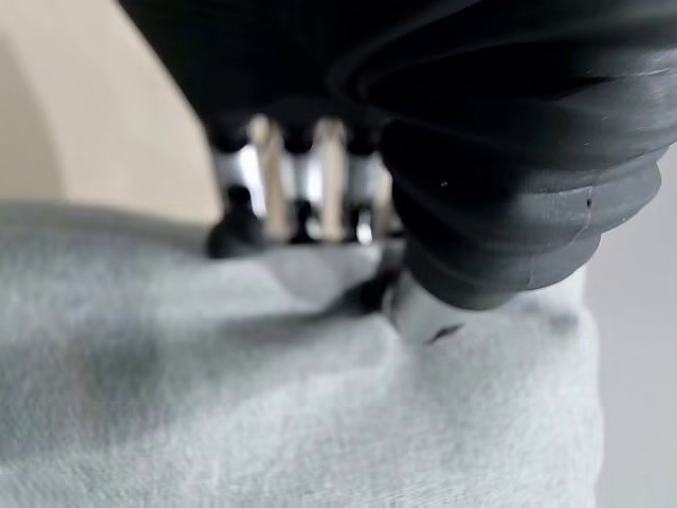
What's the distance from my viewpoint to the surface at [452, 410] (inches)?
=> 3.7in
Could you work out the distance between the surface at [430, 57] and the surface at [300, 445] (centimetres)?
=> 8.5cm
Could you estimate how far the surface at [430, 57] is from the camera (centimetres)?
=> 5.3cm
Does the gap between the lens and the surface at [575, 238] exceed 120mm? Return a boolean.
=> False
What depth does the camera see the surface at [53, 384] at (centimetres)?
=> 7.4cm
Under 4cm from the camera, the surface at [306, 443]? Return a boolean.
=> False
